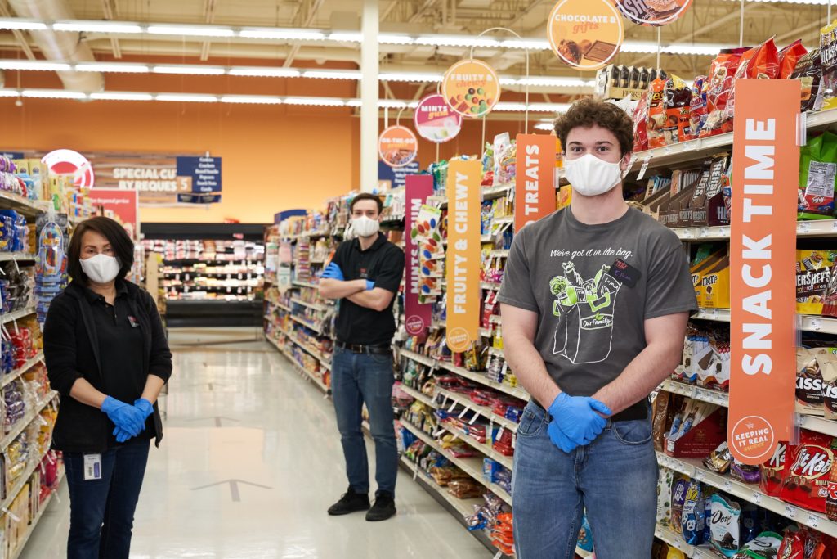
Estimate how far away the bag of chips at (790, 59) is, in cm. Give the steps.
Opposite edges: (802, 43), (777, 77)
Actual size ≈ 12.8 cm
Apparent size = √((802 − 777)² + (77 − 43)²) = 42 px
Focal length ≈ 840 px
Distance = focal length × actual size ÷ apparent size = 840 × 12.8 ÷ 42 = 256.0 cm
